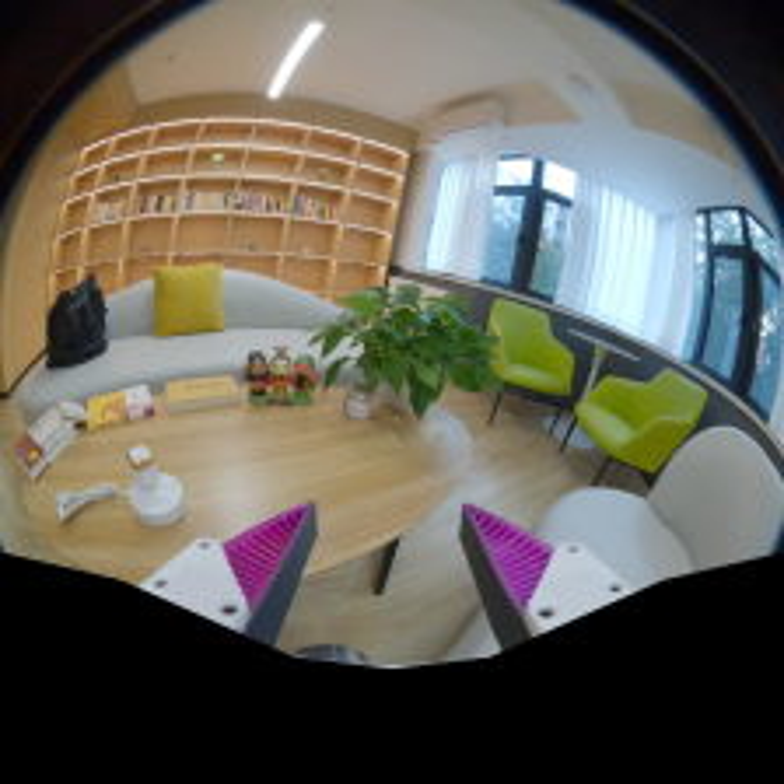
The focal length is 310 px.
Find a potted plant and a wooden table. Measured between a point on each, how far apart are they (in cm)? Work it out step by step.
Potted plant: at (407, 344), depth ≈ 67.9 cm
Wooden table: at (281, 474), depth ≈ 51.6 cm
Offset in the image plane ≈ 34.6 cm
Depth offset = 67.9 - 51.6 = 16.3 cm
Total distance = sqrt(offset in the image plane^2 + depth offset^2) = sqrt(34.6^2 + 16.3^2) = 38.2 cm
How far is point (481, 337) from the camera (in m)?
0.694
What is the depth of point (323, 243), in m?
2.923
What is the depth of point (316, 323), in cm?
171.5
